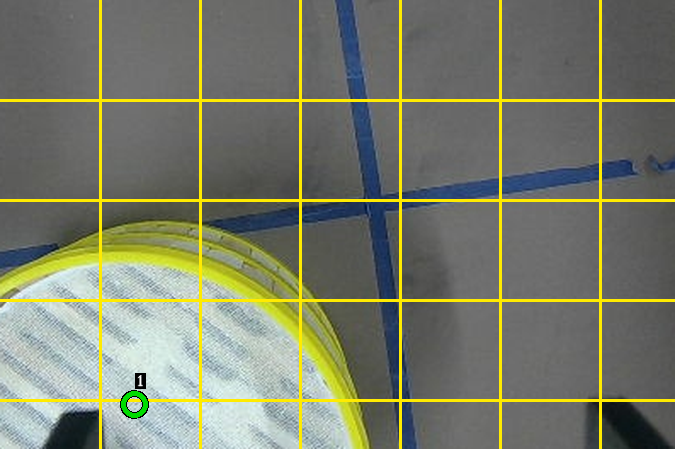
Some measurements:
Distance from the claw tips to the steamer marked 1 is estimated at 25.2 cm.
